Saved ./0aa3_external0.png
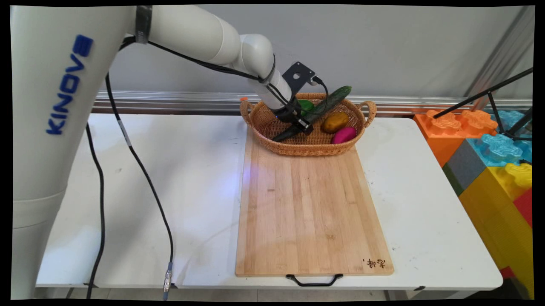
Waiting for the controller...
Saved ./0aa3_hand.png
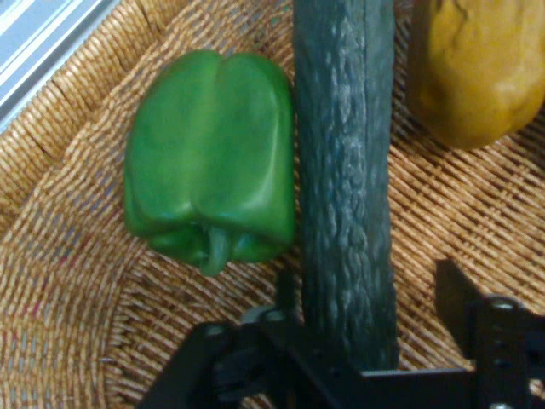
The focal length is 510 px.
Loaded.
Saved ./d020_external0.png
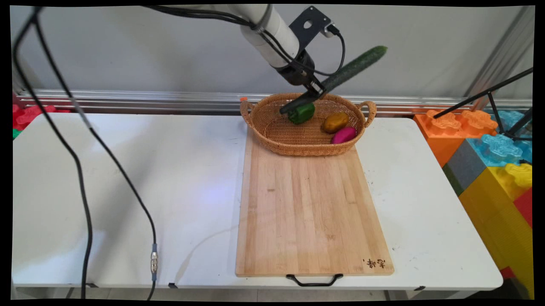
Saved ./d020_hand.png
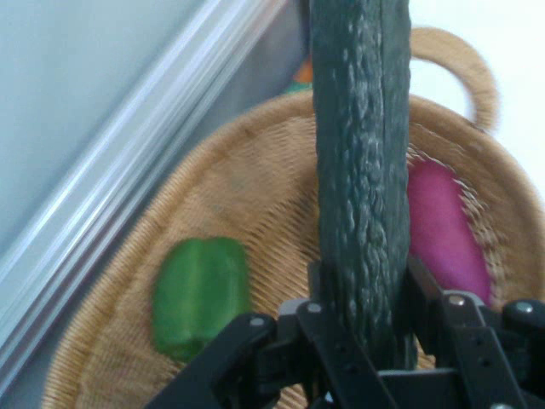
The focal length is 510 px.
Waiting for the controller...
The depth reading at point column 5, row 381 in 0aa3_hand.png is 208 millimetres.
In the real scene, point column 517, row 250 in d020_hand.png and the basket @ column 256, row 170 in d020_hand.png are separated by 184 millimetres, point to point.
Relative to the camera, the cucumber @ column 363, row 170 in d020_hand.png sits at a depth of 154 millimetres.
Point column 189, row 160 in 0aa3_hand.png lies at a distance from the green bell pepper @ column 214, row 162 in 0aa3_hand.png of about 9 millimetres.
